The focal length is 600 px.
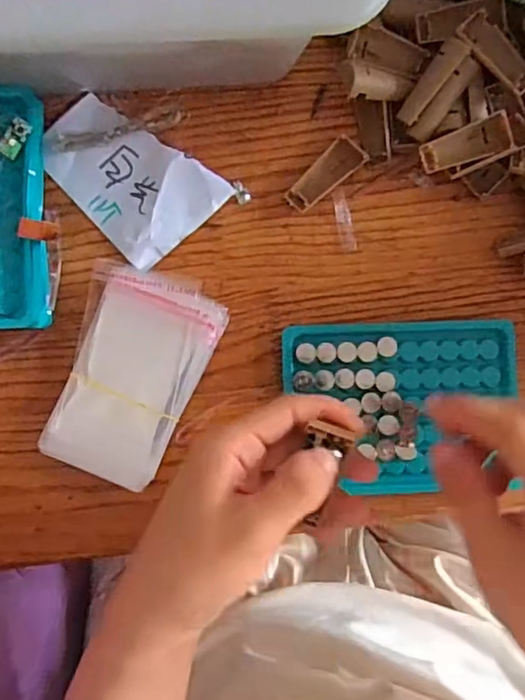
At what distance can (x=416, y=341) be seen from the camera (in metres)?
0.344

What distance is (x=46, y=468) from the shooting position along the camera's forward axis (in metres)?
0.339

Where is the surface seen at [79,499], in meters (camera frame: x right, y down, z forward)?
(-0.101, 0.083, 0.336)

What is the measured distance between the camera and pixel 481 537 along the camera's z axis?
244 millimetres

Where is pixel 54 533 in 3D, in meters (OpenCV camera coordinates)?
(-0.115, 0.102, 0.338)

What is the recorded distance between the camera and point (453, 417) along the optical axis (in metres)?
0.251

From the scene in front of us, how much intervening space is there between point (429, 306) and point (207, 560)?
7.82 inches

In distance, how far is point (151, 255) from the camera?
1.118ft

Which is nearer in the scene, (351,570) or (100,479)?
(100,479)

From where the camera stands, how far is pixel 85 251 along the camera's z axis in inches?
13.52

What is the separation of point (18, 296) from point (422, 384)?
228 mm

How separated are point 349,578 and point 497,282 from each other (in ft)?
0.652

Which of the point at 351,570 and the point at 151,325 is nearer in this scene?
the point at 151,325

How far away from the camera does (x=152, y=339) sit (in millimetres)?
333

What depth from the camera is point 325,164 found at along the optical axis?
340 millimetres

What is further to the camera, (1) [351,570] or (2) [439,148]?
(1) [351,570]

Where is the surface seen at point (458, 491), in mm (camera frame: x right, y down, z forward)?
(82, 59, 251)

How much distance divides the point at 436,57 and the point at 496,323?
0.151 meters

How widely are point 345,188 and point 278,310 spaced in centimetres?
8.1

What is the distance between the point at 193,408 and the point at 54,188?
14.8cm

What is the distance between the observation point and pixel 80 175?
34.3cm
